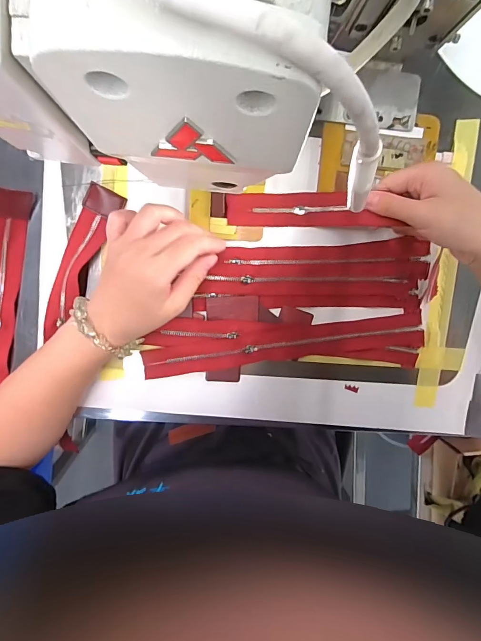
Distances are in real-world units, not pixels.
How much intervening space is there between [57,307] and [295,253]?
0.236 m

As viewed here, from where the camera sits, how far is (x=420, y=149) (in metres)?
0.369

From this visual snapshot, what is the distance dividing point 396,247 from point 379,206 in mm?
76

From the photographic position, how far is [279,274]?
0.376 metres

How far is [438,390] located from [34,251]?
44.5 centimetres

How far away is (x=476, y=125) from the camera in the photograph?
1.242 ft

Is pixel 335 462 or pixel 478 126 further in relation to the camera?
pixel 335 462

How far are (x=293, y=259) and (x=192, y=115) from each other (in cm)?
24.3

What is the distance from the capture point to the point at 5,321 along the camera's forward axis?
36.5 cm

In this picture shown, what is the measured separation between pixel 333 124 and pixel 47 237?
292 millimetres

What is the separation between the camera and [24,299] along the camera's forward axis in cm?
36.6

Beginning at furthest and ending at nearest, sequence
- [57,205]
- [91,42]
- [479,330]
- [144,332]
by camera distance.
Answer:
1. [479,330]
2. [57,205]
3. [144,332]
4. [91,42]

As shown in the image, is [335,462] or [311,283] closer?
[311,283]

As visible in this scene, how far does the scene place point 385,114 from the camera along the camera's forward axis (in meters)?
0.359

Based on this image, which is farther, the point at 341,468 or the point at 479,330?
the point at 341,468

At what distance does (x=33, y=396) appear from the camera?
1.065 feet

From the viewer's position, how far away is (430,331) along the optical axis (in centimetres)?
40.0

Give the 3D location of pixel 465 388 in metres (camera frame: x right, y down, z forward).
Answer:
(0.248, 0.075, 0.415)

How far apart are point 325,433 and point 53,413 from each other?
387 mm

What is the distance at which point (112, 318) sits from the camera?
30.5 cm

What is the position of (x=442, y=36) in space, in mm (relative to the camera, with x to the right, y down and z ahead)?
(169, -238, 314)

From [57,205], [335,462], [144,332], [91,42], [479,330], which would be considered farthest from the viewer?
[335,462]

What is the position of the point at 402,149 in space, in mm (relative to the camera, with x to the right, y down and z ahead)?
(159, -167, 368)
